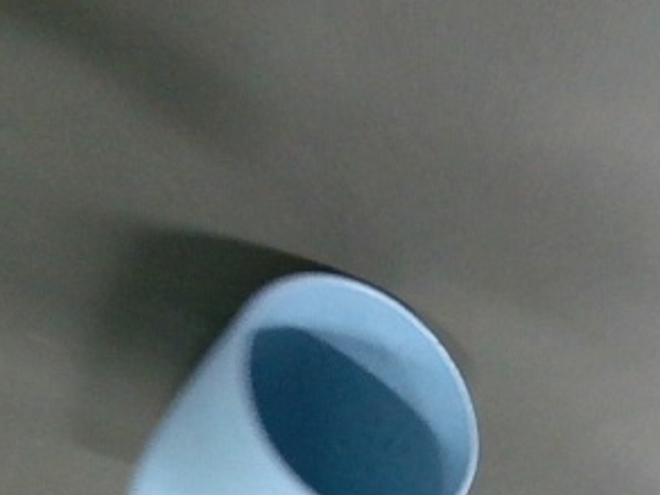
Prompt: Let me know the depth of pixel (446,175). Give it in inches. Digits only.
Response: 9.0

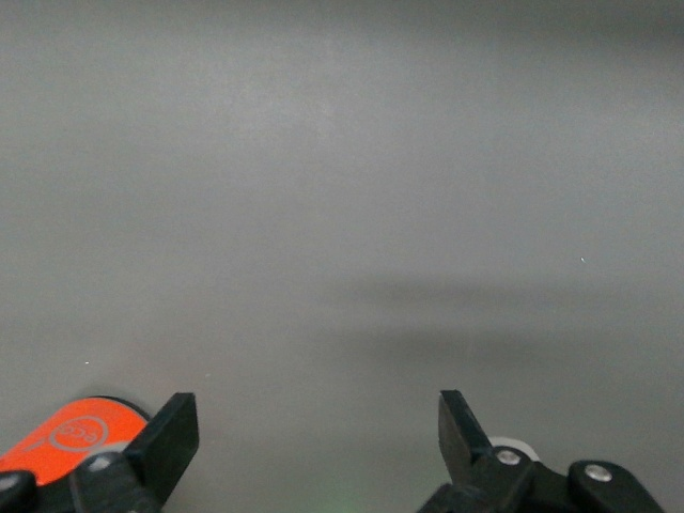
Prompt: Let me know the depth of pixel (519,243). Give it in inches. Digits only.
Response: 21.6

